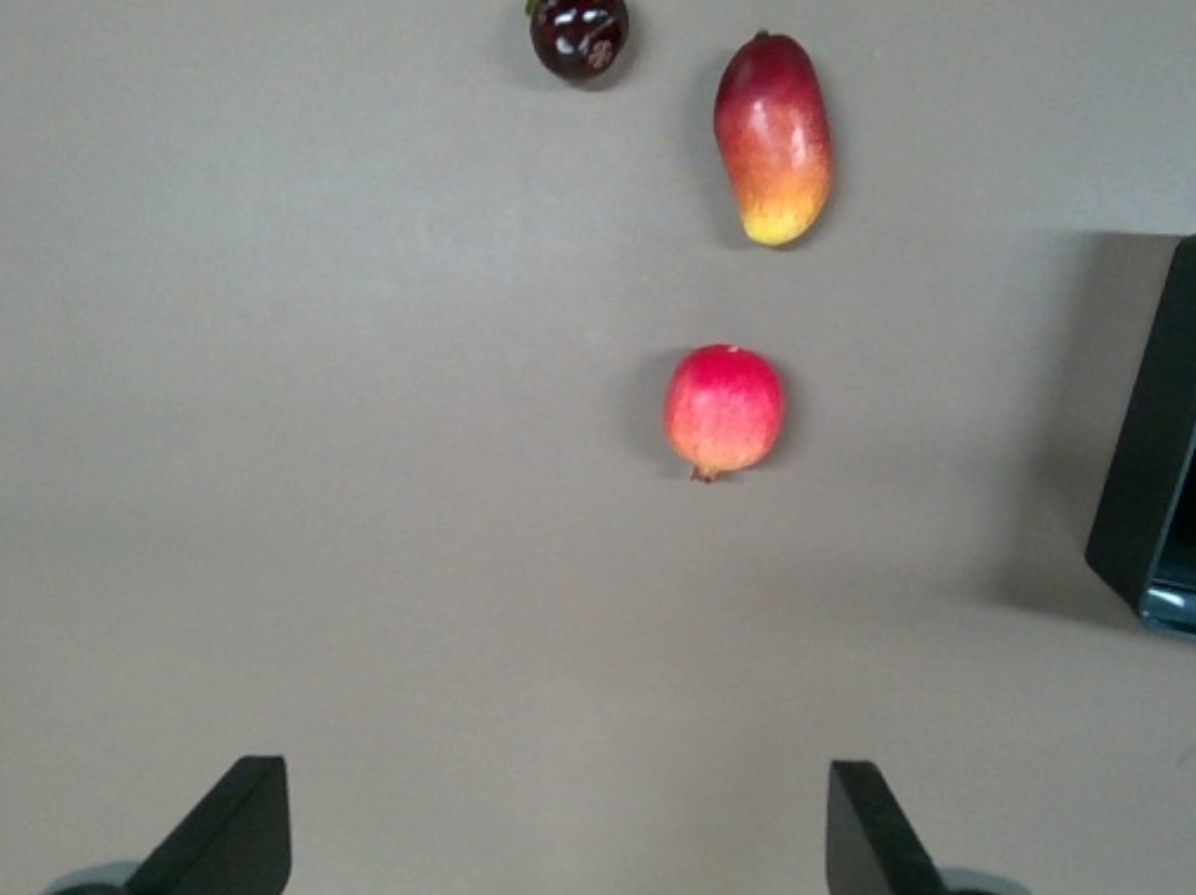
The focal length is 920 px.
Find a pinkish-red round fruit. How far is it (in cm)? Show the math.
Location: (726, 402)
Endpoints: (724, 345), (724, 473)
Apparent span = 473 - 345 = 128 px
Actual span: about 7.8 cm
Distance = focal length * actual span / apparent span = 920 * 7.8 / 128 = 56.1 cm
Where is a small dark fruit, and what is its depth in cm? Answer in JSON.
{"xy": [577, 15], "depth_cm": 54.7}
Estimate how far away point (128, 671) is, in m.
0.70
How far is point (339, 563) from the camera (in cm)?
66.8
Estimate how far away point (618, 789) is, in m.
0.67
